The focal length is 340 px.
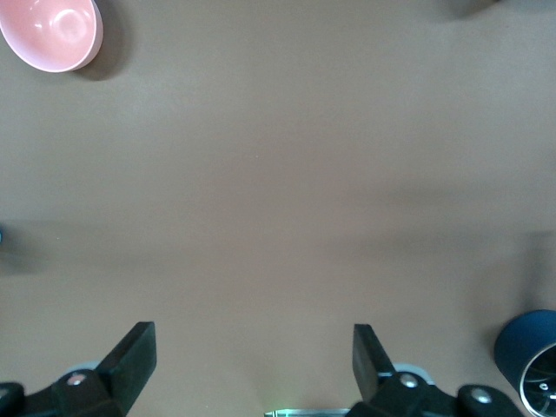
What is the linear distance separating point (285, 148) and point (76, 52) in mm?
344

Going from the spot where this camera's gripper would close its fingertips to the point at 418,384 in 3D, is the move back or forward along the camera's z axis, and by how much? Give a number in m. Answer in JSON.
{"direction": "back", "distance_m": 0.063}

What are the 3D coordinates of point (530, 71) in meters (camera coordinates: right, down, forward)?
(0.370, -0.205, 0.493)

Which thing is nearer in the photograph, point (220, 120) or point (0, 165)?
point (220, 120)

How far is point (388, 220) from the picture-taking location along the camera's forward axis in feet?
1.842

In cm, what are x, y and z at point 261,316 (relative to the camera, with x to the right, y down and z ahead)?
(-3.4, 19.7, 62.0)

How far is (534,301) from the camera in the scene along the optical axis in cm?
59.0

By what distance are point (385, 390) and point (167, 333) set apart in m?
0.618

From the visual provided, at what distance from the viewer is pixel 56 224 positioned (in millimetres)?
589

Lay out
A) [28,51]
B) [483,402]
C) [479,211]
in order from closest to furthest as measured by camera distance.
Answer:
[483,402] → [28,51] → [479,211]

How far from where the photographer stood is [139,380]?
0.436 feet

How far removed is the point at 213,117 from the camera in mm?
529

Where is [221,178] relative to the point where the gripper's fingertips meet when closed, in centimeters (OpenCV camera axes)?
(-8.5, -11.1, 39.0)

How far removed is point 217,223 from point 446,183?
382mm

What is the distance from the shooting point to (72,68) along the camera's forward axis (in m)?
0.464

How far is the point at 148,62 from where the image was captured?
1.678 ft

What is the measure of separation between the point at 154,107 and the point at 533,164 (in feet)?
1.995

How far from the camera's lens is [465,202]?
54.9cm

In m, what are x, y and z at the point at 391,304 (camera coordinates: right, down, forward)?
(0.200, 0.170, 0.602)

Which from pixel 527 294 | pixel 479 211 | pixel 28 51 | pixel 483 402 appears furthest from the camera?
pixel 527 294

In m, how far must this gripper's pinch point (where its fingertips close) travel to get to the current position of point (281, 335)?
0.498

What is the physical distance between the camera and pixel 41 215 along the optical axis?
58.6cm

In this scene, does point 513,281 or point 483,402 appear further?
point 513,281

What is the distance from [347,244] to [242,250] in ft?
0.591

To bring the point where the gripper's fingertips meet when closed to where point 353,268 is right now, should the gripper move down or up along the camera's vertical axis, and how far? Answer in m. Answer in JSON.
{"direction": "down", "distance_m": 0.042}

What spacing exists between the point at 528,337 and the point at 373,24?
1.833ft
